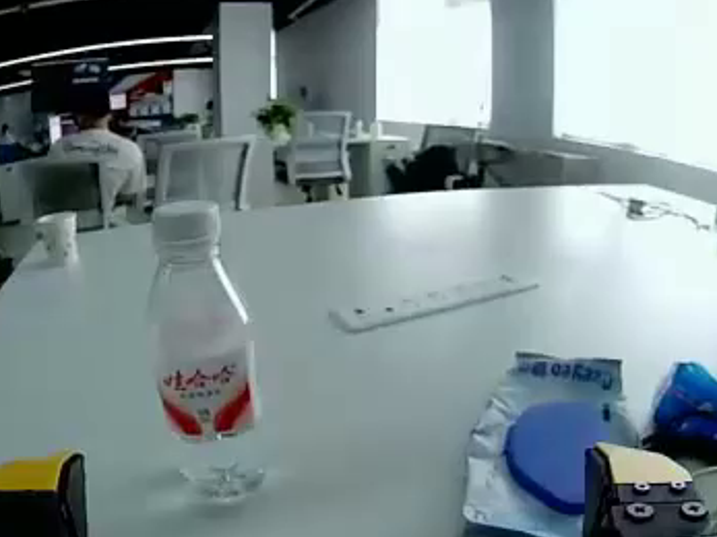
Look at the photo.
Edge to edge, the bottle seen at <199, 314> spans 1.9 in.
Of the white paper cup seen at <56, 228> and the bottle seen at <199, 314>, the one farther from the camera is the white paper cup.
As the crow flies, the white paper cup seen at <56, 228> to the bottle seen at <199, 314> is 23.3 in.
